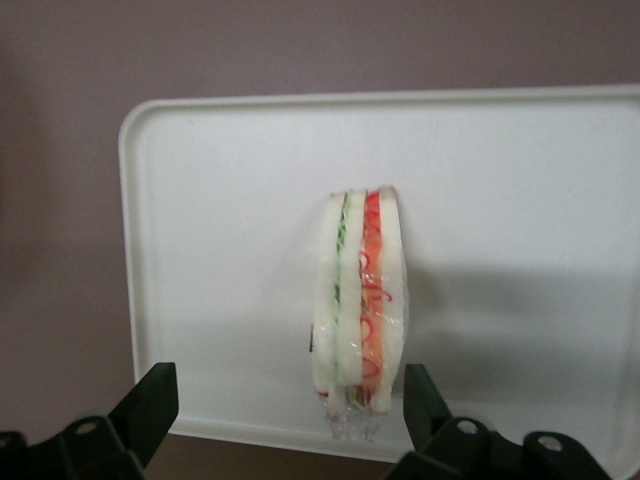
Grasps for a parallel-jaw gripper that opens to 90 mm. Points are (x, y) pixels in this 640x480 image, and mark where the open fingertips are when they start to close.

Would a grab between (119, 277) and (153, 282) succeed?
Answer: Yes

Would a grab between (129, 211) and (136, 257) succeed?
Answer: No

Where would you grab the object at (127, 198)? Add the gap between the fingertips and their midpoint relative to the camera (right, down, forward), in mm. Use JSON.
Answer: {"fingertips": [[119, 247], [148, 249]], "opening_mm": 26, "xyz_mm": [-154, 3, 314]}

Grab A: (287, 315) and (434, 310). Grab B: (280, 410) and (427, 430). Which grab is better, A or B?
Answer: A

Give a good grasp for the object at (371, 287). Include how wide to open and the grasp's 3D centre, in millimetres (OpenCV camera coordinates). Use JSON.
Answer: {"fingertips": [[300, 309], [424, 311]], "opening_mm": 71, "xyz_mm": [22, 37, 222]}

